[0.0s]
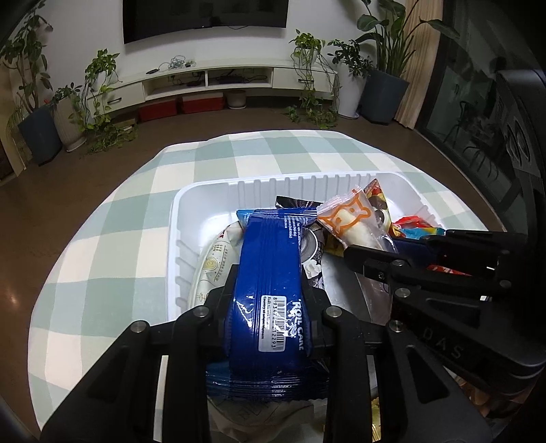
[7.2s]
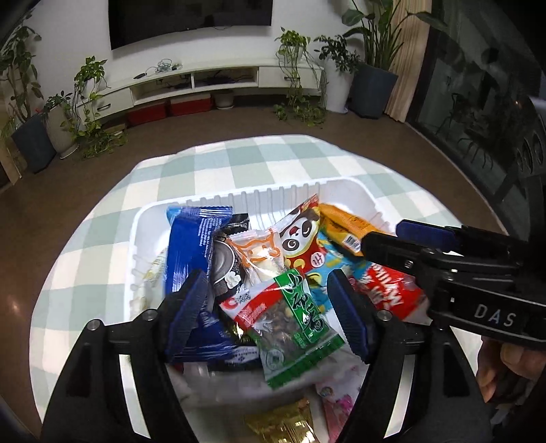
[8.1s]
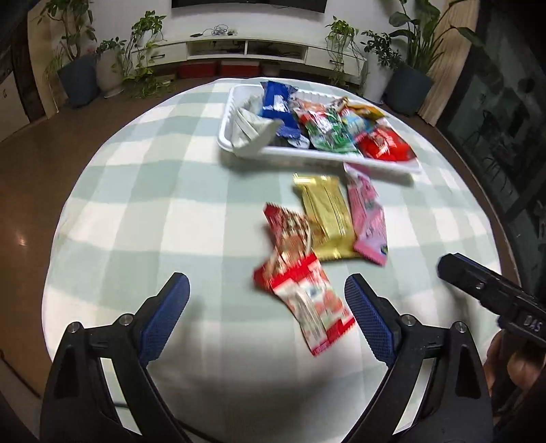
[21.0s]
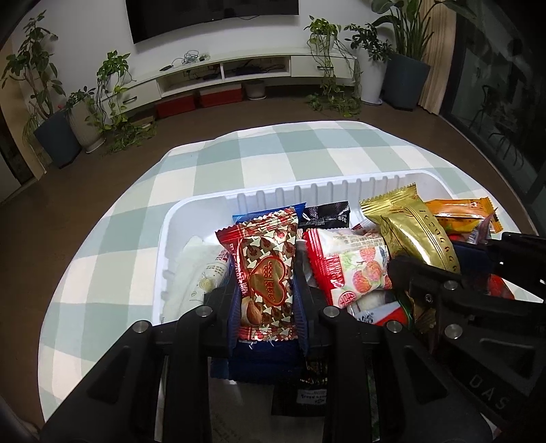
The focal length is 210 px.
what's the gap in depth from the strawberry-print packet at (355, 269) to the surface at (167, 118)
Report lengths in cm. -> About 134.0 centimeters
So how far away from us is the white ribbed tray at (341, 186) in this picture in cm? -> About 17.0 centimeters
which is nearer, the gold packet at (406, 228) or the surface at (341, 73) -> The gold packet at (406, 228)
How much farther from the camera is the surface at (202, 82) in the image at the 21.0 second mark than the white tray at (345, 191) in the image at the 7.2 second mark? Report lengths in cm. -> 101.9 centimeters
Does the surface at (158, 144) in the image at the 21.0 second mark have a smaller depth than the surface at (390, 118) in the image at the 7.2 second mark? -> Yes
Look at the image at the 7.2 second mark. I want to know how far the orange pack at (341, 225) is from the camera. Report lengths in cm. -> About 17.1 centimeters
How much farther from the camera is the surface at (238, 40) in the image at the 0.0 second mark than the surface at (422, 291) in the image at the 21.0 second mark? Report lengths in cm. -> 117.0 centimeters
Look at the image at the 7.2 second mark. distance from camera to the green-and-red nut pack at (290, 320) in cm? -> About 12.7 centimeters
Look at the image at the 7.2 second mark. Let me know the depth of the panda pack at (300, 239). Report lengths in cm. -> About 16.9 centimeters
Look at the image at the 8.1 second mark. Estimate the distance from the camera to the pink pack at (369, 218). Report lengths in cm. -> About 17.9 centimeters
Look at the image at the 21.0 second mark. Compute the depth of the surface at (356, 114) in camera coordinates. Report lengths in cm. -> About 131.7 centimeters
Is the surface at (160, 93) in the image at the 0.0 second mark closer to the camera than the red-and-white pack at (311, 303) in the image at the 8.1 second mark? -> No
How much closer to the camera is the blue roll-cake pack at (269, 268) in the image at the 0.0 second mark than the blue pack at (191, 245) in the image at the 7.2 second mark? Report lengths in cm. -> 4.5 centimeters
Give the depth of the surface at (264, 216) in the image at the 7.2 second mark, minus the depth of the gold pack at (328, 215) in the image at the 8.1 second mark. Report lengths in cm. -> 6.1 centimeters
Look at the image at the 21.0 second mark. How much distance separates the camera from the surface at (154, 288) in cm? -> About 11.8 centimeters
